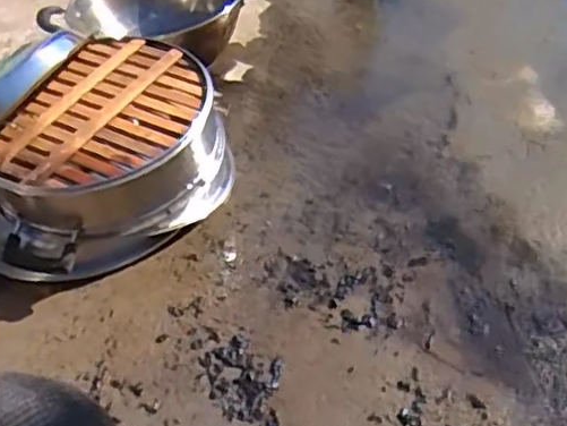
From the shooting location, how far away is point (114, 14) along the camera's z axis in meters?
1.367

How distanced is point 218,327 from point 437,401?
281 millimetres

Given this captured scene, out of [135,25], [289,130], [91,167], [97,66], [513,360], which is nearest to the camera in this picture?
[513,360]

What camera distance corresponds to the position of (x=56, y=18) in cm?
128.1

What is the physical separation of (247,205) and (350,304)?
0.805 feet

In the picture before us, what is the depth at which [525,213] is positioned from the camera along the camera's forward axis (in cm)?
93.3

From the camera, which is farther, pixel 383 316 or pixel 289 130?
pixel 289 130

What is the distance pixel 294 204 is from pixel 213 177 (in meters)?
0.139

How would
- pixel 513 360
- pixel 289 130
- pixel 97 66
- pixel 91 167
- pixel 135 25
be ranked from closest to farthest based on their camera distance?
pixel 513 360
pixel 91 167
pixel 97 66
pixel 289 130
pixel 135 25

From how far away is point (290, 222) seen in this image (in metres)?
0.984

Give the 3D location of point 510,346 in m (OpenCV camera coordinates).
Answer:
(0.267, 0.156, 0.797)

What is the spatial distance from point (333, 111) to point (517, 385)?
58.5 centimetres

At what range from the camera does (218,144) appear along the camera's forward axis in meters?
1.063

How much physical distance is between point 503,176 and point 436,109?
20.0 centimetres

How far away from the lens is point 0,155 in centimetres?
91.3

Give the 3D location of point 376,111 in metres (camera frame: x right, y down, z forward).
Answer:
(0.161, -0.176, 1.169)

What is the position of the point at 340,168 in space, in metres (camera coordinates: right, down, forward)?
(0.088, -0.070, 1.056)

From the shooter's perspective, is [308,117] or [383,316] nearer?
[383,316]

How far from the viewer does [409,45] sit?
1.343 m

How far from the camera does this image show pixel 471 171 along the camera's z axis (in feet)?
3.321

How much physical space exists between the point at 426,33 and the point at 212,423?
0.913 meters

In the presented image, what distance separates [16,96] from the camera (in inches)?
39.04

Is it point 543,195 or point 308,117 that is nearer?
point 543,195
